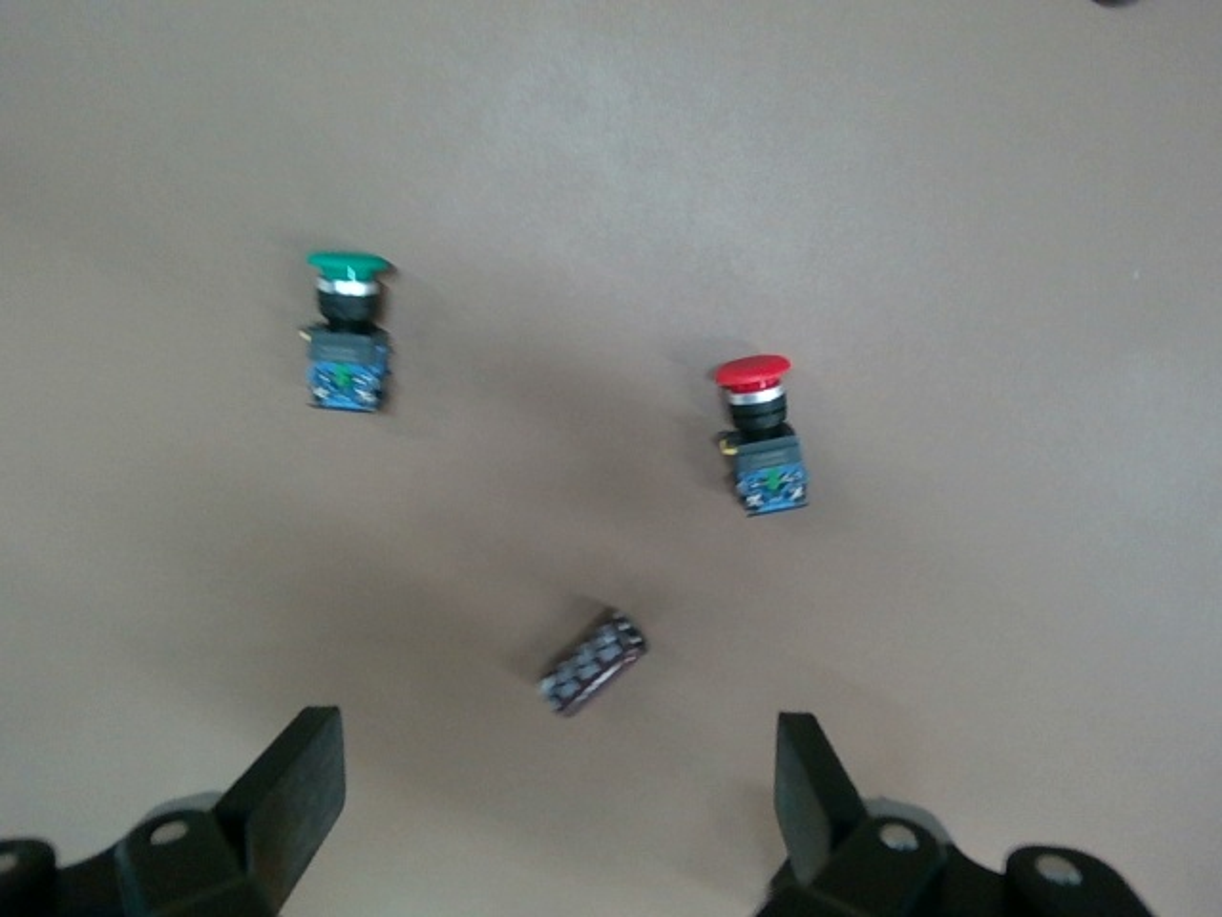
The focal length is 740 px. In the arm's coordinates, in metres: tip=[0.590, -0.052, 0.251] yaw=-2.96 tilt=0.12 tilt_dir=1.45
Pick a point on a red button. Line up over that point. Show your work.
Red button: pixel (753, 373)
Where the gripper would land: (607, 466)
Gap right in the image ~ 0.073 m
Gap up in the image ~ 0.055 m
Image right, in the arm's axes = (cos(yaw), sin(yaw)) = (cos(-2.96), sin(-2.96)) = (-0.984, -0.181)
Image up, in the arm's axes = (-sin(yaw), cos(yaw)) = (0.181, -0.984)
Move = gap right * image right + gap up * image up = 0.073 * (-0.984, -0.181) + 0.055 * (0.181, -0.984) = (-0.062, -0.067) m
Goal = tip + move = (0.590, -0.052) + (-0.062, -0.067) = (0.528, -0.119) m
Length of the move = sqrt((-0.062)**2 + (-0.067)**2) = 0.091 m
Already lined up (within 0.02 m)? 0.091 >= 0.02, so no
